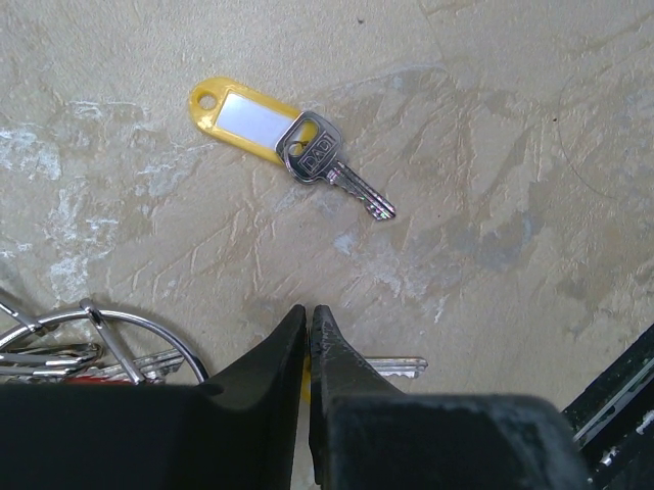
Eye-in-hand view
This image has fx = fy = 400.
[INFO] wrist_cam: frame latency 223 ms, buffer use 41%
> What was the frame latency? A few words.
223 ms
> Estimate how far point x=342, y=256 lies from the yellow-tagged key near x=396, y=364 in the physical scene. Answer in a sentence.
The distance from the yellow-tagged key near x=396, y=364 to point x=342, y=256 is 50 mm.
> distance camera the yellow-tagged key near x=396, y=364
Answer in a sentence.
Relative to the camera, the yellow-tagged key near x=396, y=364 sits at a depth of 162 mm.
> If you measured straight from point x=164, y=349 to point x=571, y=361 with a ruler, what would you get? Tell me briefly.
From point x=164, y=349 to point x=571, y=361 it is 175 mm.
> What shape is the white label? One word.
rectangle
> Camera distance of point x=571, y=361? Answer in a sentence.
The distance from the camera to point x=571, y=361 comes out to 180 mm.
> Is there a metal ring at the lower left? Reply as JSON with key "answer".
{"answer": "yes"}
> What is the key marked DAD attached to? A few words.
a yellow tag
